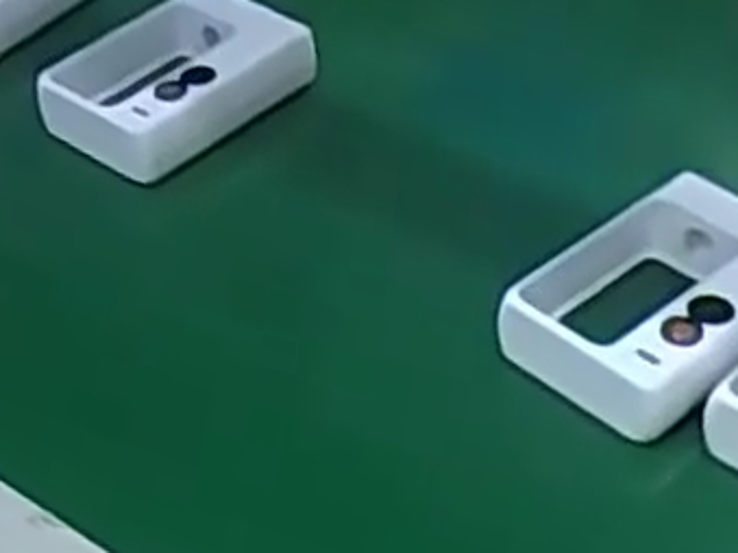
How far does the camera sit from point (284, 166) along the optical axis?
0.61 metres

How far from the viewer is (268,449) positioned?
58.9cm

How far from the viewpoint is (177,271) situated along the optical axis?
585 millimetres

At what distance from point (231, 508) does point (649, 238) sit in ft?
0.60

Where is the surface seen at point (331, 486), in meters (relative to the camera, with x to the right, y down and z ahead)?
(-0.015, 0.083, 0.601)

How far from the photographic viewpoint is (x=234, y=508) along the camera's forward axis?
22.76 inches

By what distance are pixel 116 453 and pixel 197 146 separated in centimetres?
12.3

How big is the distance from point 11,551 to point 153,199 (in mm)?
187

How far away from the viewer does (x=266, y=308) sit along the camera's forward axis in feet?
1.97

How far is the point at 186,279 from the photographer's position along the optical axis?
58.6cm

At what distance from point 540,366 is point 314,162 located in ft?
0.56

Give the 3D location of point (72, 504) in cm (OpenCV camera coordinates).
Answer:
(-10.4, 7.9, 52.9)

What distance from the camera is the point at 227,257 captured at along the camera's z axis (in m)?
0.59

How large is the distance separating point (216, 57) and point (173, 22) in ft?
0.15

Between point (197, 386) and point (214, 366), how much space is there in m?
0.01

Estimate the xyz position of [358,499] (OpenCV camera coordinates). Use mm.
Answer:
(-4, 88, 607)

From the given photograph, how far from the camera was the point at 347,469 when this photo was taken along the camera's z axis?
1.986ft

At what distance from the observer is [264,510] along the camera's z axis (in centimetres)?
58.6
